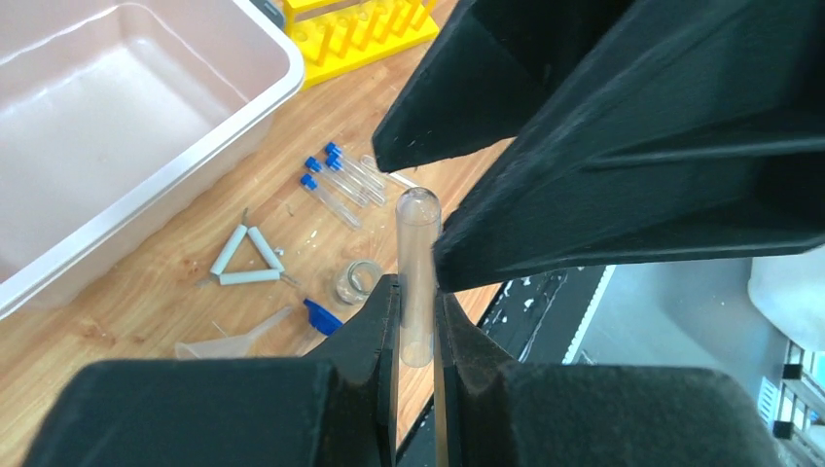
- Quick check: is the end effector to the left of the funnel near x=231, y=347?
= No
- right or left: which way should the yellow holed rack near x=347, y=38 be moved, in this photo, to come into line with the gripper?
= right
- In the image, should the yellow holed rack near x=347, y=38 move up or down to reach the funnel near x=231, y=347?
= down
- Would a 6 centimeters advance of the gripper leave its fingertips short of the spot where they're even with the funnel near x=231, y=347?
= Yes
